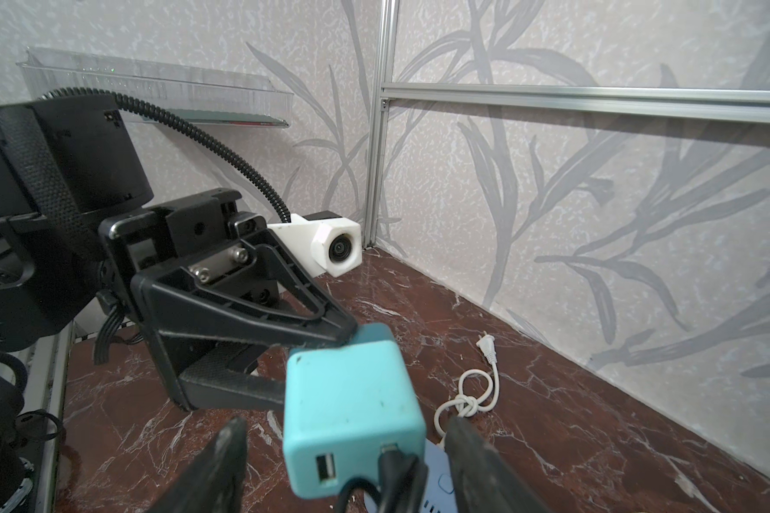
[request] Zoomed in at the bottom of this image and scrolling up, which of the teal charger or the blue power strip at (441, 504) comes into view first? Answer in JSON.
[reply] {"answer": "the blue power strip"}
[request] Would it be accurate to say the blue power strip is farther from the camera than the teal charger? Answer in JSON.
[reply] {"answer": "yes"}
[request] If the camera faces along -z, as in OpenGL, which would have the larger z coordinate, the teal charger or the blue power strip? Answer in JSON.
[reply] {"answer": "the teal charger"}
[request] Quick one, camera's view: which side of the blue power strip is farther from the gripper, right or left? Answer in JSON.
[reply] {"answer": "right"}
